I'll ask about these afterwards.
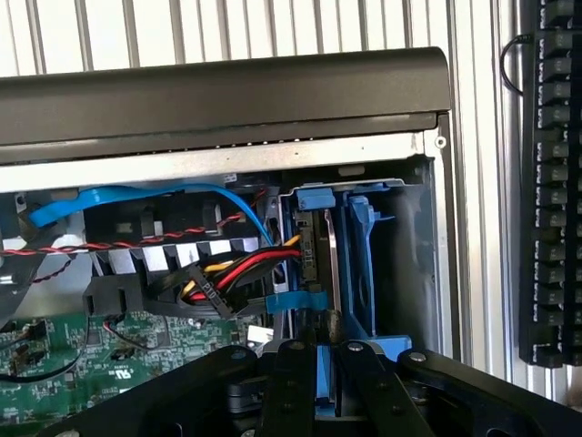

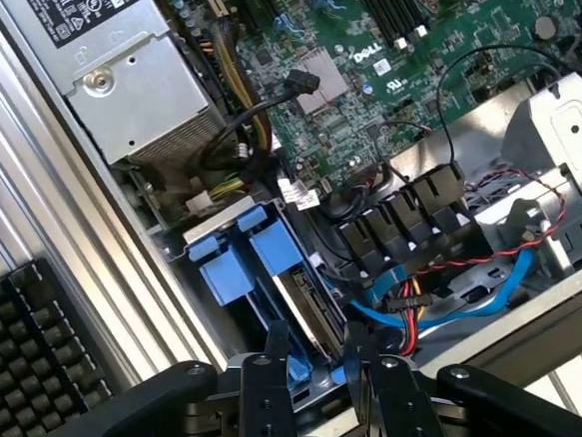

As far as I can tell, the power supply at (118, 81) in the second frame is 20.5 cm from the camera.
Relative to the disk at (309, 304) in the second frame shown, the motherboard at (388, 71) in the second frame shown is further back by 12.8 cm.
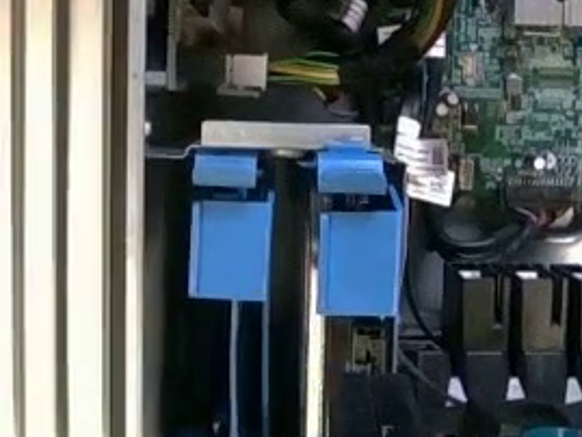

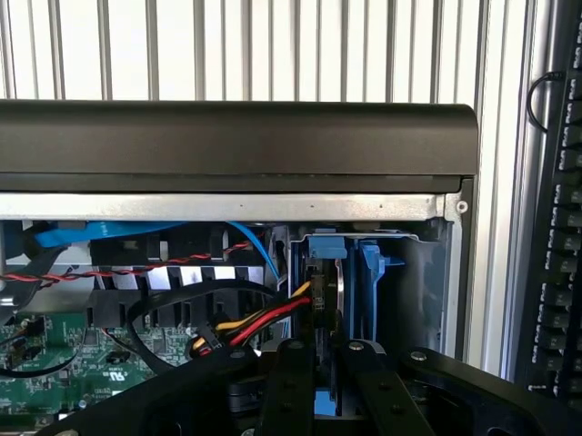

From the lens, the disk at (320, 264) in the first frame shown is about 17.3 cm away.
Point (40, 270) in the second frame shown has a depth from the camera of 35.8 cm.
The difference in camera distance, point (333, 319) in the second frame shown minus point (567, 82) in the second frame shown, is -4.7 cm.
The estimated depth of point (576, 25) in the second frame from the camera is 36.3 cm.
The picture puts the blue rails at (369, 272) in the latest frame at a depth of 19.1 cm.
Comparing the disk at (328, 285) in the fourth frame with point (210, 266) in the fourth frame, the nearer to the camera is the disk at (328, 285) in the fourth frame.
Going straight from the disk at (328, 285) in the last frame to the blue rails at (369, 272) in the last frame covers 3.3 cm.
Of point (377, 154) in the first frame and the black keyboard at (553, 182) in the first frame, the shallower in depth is point (377, 154) in the first frame.
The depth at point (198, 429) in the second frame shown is 9.5 cm.
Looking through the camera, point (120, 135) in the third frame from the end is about 20.7 cm away.
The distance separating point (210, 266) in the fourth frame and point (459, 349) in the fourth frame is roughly 13.7 cm.
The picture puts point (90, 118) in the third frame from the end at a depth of 20.6 cm.
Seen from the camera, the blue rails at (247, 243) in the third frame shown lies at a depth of 22.8 cm.
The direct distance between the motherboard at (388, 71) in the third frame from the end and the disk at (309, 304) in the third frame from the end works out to 23.8 cm.
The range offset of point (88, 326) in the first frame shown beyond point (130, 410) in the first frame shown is 22.1 cm.
